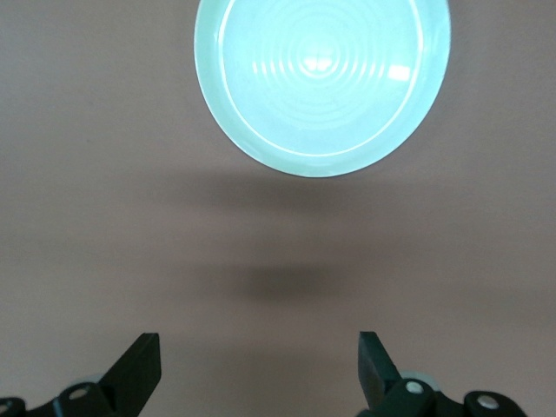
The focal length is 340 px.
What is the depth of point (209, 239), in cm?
30.5
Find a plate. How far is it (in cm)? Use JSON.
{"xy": [317, 86], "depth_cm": 26.5}
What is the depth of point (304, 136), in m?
0.28
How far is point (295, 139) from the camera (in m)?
0.28
